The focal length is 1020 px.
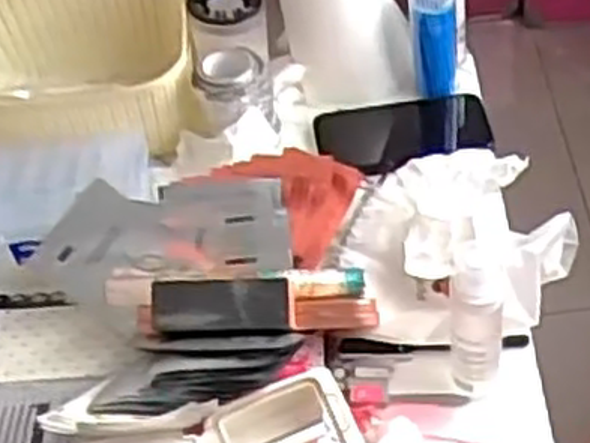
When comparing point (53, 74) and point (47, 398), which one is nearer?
point (47, 398)

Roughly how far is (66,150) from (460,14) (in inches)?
13.76

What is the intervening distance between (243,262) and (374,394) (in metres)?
0.150

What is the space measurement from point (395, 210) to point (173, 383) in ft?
0.787

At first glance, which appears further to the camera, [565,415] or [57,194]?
[565,415]

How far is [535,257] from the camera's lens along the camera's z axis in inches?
27.12

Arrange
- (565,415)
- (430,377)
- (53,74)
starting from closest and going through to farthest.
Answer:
(430,377)
(53,74)
(565,415)

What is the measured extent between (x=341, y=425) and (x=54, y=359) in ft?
0.785

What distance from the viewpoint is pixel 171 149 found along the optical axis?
911 mm

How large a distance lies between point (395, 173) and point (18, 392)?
1.085ft

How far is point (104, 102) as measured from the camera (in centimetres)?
86.3

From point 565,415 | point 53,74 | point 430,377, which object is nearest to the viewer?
point 430,377

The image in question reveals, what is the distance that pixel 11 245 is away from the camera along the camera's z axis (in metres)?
0.810

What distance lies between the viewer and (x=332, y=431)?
25.98 inches

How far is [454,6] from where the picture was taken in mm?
882

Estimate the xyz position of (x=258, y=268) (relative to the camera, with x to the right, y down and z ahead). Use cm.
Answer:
(-2.5, 3.6, 79.4)

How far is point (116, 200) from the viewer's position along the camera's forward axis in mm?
792

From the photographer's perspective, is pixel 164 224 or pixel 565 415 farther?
pixel 565 415

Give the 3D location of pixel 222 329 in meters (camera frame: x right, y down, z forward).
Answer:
(-0.048, 0.076, 0.731)

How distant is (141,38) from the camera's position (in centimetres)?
97.4

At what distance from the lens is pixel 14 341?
0.806 meters

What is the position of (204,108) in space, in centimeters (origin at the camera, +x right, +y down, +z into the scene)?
(-6.9, -9.0, 87.2)

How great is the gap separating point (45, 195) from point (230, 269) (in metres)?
0.155
